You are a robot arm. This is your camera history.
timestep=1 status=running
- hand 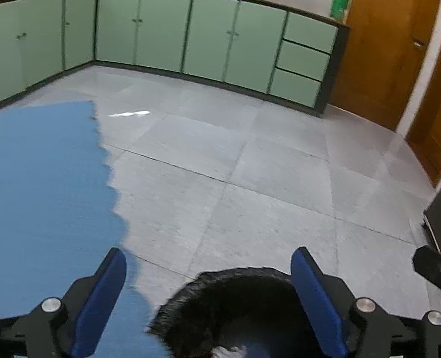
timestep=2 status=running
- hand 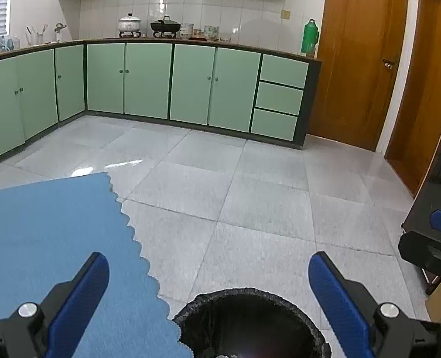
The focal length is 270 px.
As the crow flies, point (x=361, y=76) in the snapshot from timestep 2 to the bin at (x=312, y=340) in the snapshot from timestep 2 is 8.0 feet.
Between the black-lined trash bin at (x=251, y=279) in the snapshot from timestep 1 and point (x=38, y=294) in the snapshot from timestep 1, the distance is 1.1 feet.
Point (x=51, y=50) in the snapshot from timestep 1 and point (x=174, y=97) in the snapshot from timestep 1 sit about 3.5 feet from each other.
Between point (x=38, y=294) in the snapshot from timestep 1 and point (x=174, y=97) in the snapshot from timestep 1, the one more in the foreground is point (x=38, y=294) in the snapshot from timestep 1.
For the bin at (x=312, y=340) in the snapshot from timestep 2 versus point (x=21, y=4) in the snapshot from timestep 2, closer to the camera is the bin at (x=312, y=340) in the snapshot from timestep 2.
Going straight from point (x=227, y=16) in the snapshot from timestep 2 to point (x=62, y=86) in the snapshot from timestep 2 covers 5.3 feet.
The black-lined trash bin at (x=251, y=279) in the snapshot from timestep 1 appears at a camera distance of 1.4 feet.
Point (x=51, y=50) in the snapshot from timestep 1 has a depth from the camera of 5.1 feet.
